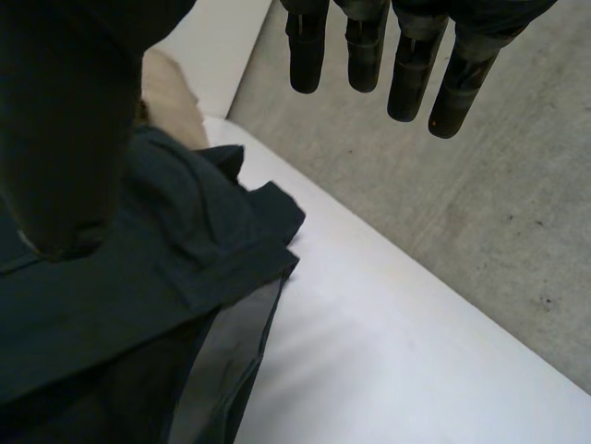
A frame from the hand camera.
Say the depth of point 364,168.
Its depth is about 72.5 cm.
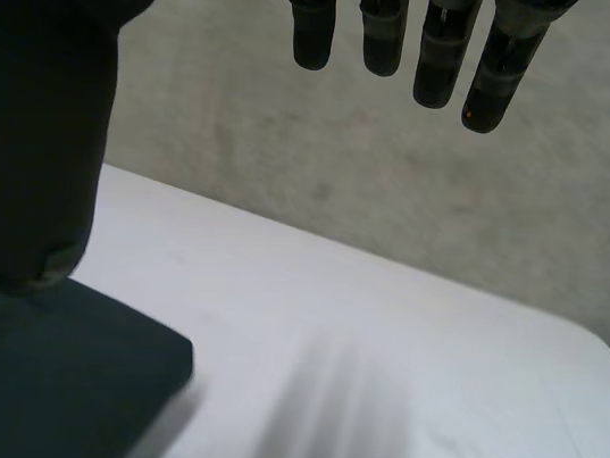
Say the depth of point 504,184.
Its depth is about 64.2 cm.
